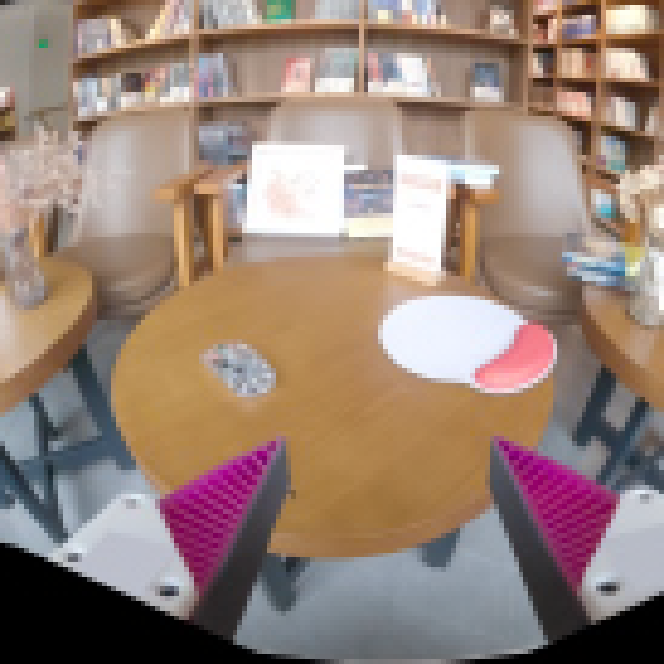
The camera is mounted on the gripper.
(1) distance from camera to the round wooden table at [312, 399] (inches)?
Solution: Depth: 19.4 in.
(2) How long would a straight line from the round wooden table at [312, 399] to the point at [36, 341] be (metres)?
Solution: Somewhere around 0.474 m.
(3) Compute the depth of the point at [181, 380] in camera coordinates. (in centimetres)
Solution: 51.9 cm, roughly.
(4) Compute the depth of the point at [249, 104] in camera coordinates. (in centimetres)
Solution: The camera is 215.6 cm from the point at [249, 104].
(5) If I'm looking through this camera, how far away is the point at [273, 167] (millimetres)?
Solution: About 1236 mm from the camera.
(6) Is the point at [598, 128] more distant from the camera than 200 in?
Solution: Nope
